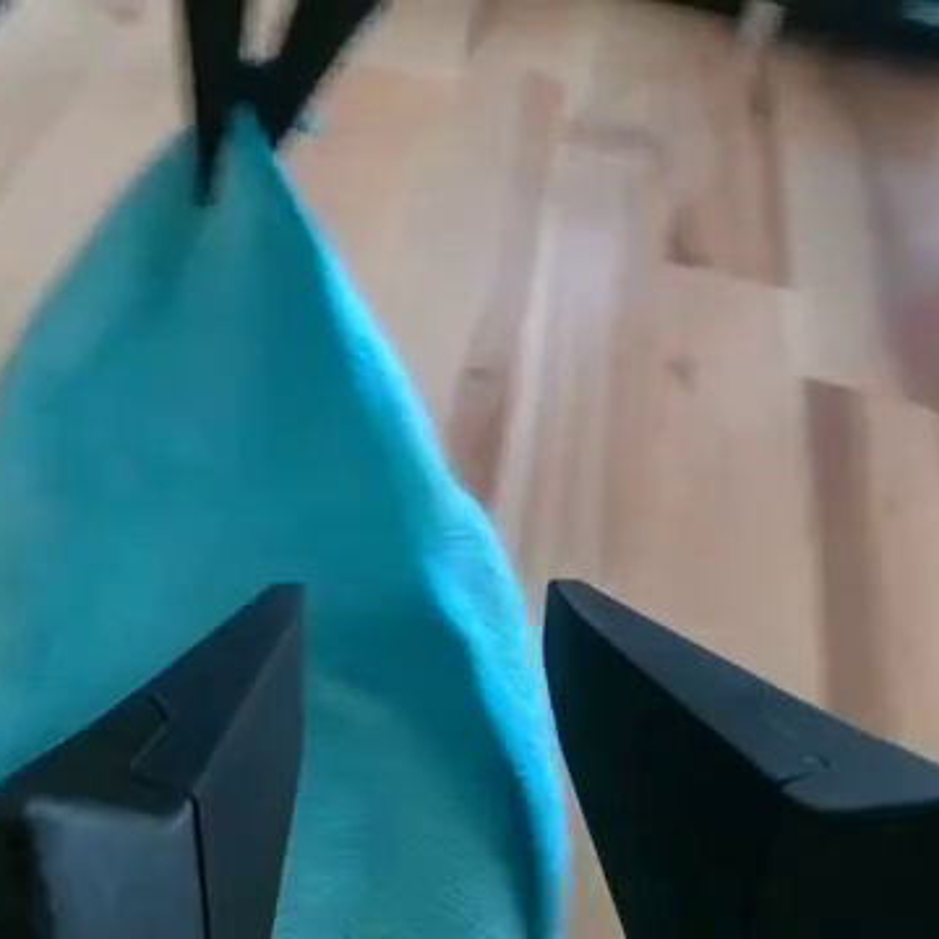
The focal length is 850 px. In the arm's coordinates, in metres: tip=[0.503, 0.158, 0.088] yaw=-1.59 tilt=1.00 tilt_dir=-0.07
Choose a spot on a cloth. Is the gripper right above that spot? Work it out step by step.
Cloth: at (418, 689)
Where the gripper would land: (370, 796)
Offset right in the picture ≈ 0.010 m
Offset up in the picture ≈ 0.020 m
Picture right, in the arm's axes = (cos(yaw), sin(yaw)) = (cos(-1.59), sin(-1.59)) = (-0.019, -1.000)
Picture up, in the arm's axes = (-sin(yaw), cos(yaw)) = (1.000, -0.019)
Move = offset right × picture right + offset up × picture up = 0.010 × (-0.019, -1.000) + 0.020 × (1.000, -0.019) = (0.020, -0.010) m
New position = tip + move = (0.503, 0.158) + (0.020, -0.010) = (0.523, 0.148) m
Distance to move = √(0.020² + (-0.010)²) = 0.022 m
Lined up (within 0.02 m)? 0.022 ≥ 0.02, so no
